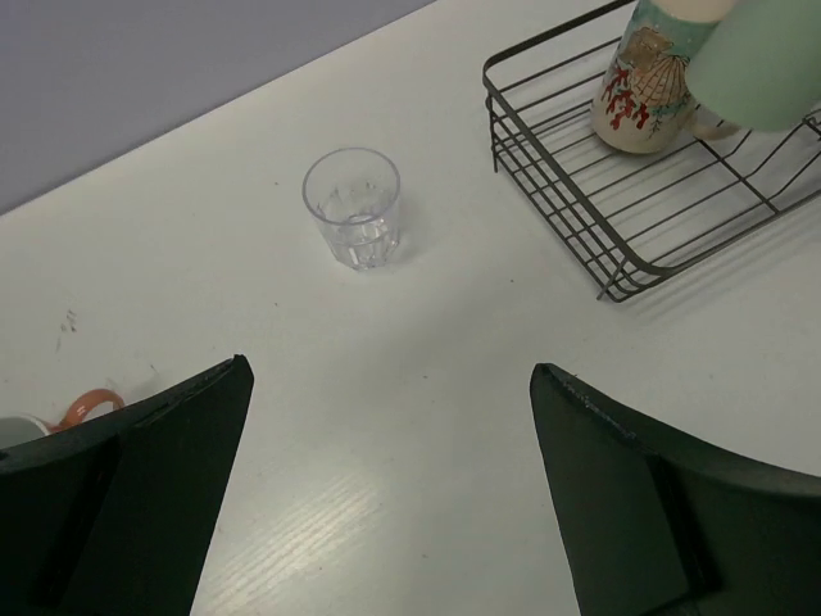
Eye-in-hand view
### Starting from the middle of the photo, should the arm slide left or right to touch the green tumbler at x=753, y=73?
right

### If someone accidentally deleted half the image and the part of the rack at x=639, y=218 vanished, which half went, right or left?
right

